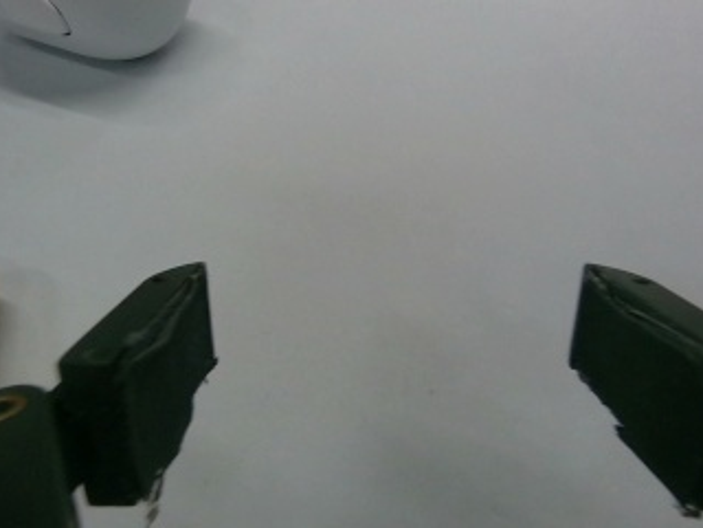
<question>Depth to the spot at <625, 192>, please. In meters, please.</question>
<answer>The spot at <625, 192> sits about 0.209 m away.</answer>
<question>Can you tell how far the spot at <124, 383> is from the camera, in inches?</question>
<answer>It's roughly 2.5 in from the lens.</answer>
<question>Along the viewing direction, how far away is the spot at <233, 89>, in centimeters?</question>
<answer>Roughly 24.2 cm.</answer>
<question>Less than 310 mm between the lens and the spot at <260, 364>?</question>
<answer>yes</answer>
